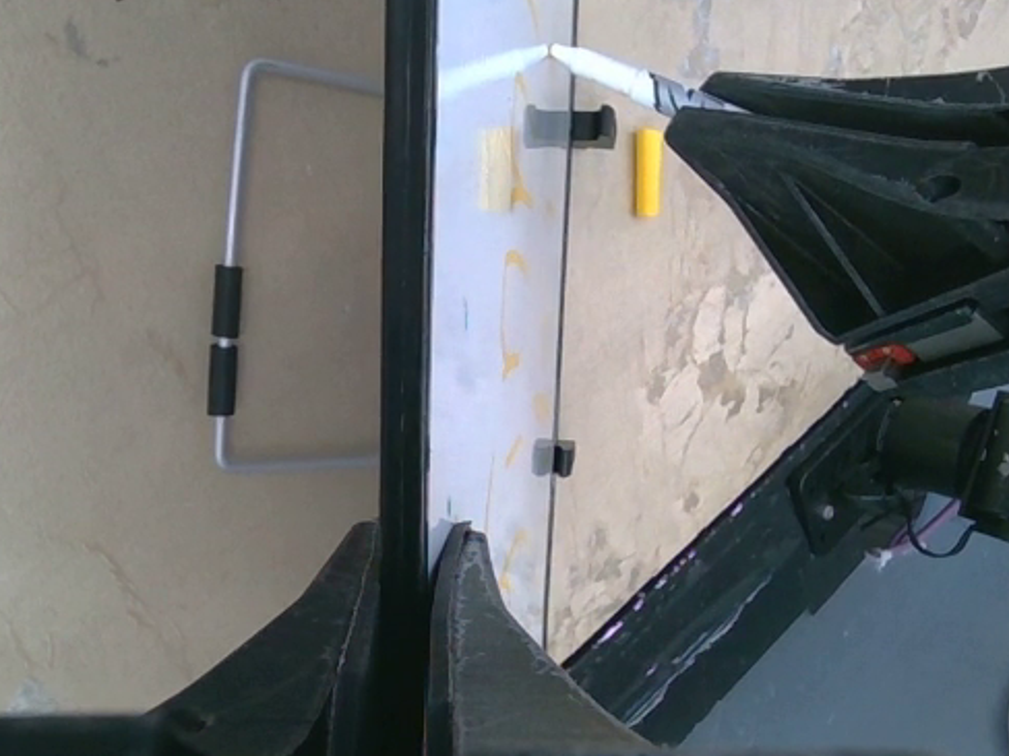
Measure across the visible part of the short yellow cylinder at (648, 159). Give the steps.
Actual span ≈ 4.1 cm
Edges: (647, 216), (649, 129)
Span in the image = √((649 − 647)² + (216 − 129)²) = 87 px
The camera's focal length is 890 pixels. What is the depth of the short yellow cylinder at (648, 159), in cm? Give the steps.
Depth = focal length × actual span / span in the image = 890 × 4.1 / 87 = 41.9 cm
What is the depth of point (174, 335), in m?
0.327
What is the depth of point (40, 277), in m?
0.297
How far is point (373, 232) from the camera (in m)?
0.364
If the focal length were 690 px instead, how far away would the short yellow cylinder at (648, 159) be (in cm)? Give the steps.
Depth = focal length × actual span / span in the image = 690 × 4.1 / 87 = 32.5 cm
